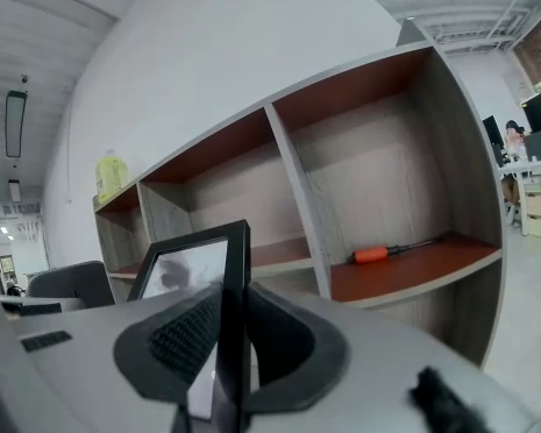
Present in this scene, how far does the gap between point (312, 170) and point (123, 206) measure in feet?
1.861

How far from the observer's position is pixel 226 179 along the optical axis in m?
0.386

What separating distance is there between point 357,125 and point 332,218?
6.99 inches

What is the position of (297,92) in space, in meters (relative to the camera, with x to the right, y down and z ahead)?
(0.040, -0.158, 0.197)

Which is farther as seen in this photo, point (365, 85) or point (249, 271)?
point (365, 85)

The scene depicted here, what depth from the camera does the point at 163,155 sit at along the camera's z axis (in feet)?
1.441

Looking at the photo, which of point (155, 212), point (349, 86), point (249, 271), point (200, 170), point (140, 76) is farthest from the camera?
point (140, 76)

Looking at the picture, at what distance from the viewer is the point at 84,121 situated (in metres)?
0.668

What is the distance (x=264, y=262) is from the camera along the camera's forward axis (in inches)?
9.95

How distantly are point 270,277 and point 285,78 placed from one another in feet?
1.407

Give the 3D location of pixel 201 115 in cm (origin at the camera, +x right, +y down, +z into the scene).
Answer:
(-17.0, -26.0, 38.4)

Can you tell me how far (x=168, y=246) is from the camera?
14.9 centimetres

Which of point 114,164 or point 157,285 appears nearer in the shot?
point 157,285

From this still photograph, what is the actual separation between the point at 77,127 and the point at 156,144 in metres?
1.186

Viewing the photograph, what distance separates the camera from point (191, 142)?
0.818 feet

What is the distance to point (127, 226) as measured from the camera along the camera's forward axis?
50.5cm

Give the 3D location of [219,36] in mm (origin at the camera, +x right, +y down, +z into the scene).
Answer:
(-121, -509, 336)

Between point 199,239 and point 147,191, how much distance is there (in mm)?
273

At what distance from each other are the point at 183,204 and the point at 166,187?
63mm

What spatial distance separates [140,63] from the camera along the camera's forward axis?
44.5 cm

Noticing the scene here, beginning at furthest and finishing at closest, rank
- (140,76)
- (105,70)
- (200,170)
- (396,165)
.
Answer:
(105,70), (140,76), (200,170), (396,165)

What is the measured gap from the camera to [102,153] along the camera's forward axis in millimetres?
575

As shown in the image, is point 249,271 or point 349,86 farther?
point 349,86
